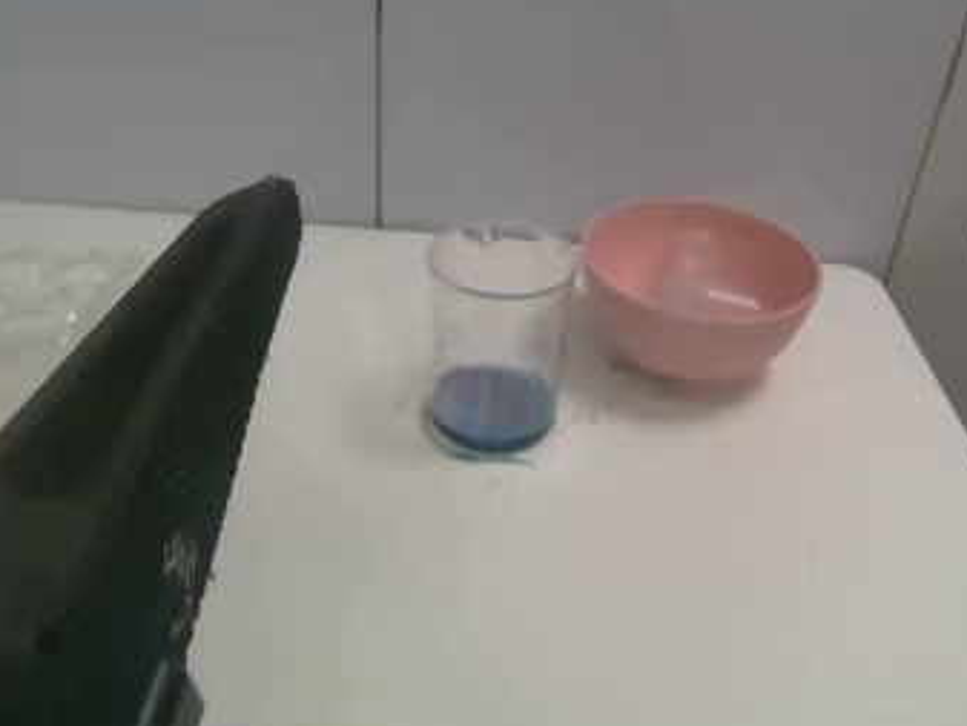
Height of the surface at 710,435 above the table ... 0.0 cm
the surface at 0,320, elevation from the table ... 5.7 cm
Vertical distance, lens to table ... 34.9 cm
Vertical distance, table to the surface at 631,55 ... 15.2 cm
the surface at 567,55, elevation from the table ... 14.8 cm
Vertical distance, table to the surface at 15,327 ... 5.4 cm
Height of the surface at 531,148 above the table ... 7.6 cm
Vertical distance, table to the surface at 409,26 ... 15.9 cm
